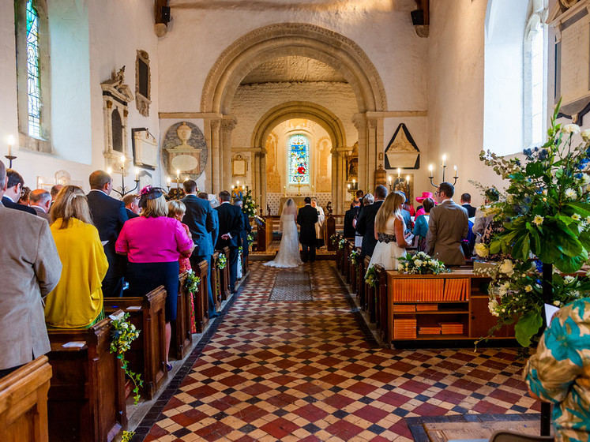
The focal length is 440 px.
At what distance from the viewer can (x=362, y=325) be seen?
5.76m

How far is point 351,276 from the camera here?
8.26 metres

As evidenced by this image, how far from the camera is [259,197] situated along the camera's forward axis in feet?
69.7

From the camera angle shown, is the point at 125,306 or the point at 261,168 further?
the point at 261,168

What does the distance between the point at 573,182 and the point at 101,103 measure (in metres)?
9.12

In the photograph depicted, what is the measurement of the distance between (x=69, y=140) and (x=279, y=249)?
5361 mm

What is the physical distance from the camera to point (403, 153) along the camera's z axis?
509 inches

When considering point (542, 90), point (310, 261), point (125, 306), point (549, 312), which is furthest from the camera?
point (310, 261)

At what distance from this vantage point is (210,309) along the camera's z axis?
20.6 ft

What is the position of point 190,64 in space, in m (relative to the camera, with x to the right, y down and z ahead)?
(-3.09, -4.65, 13.04)

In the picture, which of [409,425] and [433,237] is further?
[433,237]

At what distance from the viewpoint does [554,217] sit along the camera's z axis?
209cm

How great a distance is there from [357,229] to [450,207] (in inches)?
72.2

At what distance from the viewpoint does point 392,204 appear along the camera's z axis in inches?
215

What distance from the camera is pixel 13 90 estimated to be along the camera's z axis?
6.53 m

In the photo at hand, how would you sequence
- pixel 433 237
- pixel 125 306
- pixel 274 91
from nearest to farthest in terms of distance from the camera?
pixel 125 306, pixel 433 237, pixel 274 91

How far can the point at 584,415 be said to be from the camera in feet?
4.22

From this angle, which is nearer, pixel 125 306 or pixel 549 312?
pixel 549 312

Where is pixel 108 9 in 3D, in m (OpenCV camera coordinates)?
(-4.03, -4.59, 9.56)

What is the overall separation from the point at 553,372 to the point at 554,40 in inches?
270

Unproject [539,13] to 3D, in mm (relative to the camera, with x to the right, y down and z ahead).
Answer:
(4590, -3884, 8061)

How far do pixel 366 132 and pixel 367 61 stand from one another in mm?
2064

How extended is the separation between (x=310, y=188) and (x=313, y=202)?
33.3 ft
